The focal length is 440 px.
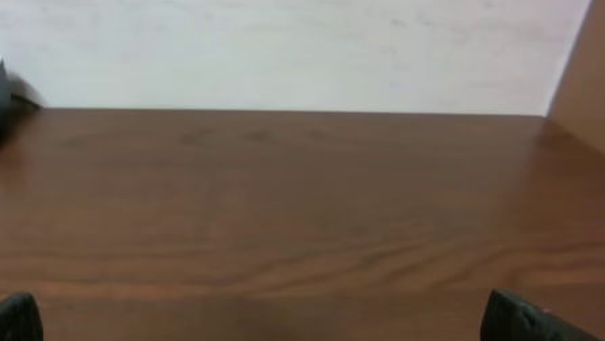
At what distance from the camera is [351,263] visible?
35.5 cm

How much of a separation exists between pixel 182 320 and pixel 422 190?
0.922 ft

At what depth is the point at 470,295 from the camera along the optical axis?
340 mm

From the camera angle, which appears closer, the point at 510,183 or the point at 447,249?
the point at 447,249

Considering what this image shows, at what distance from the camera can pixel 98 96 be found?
0.55 meters

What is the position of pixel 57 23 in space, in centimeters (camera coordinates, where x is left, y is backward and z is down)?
(29.2, -49.5, -17.6)

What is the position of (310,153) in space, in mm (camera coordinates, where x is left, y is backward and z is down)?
(-8, -508, -19)

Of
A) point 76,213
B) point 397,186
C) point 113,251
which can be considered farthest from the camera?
point 397,186

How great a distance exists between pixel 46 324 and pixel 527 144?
0.57 m

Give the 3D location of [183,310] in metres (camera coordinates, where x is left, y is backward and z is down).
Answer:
(0.082, -0.292, 0.096)

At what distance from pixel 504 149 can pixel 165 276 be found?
1.455 ft

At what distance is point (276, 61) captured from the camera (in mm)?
571

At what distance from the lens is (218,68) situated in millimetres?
560

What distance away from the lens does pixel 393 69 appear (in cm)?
60.9

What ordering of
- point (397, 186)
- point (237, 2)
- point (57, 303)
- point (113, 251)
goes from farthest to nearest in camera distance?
point (237, 2) > point (397, 186) > point (113, 251) > point (57, 303)

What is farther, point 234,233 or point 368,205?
point 368,205

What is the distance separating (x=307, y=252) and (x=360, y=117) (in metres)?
0.30

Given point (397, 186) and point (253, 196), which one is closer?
point (253, 196)

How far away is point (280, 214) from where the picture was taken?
0.40 m

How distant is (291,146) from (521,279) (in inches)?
10.46

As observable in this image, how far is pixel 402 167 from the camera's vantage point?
503 millimetres

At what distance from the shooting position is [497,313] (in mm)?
94

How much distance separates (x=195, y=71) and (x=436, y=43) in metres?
0.32
